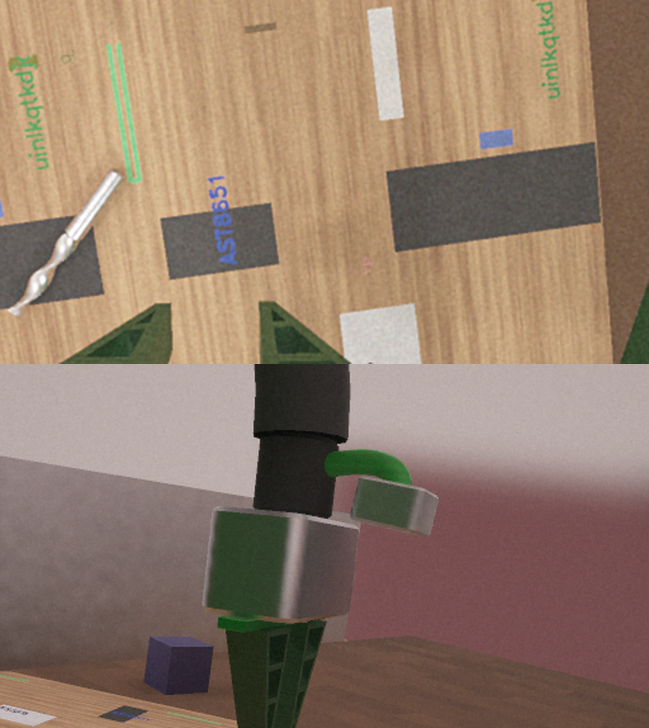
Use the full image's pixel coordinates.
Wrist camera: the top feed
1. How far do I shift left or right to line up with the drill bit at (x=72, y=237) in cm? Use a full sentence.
Compared with the fingertips, the drill bit at (x=72, y=237) sits off to the side by 6.3 cm to the left.
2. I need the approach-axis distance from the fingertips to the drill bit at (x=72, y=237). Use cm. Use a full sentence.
In the pointing direction, the distance still to close between the jaws and the drill bit at (x=72, y=237) is 6.3 cm.
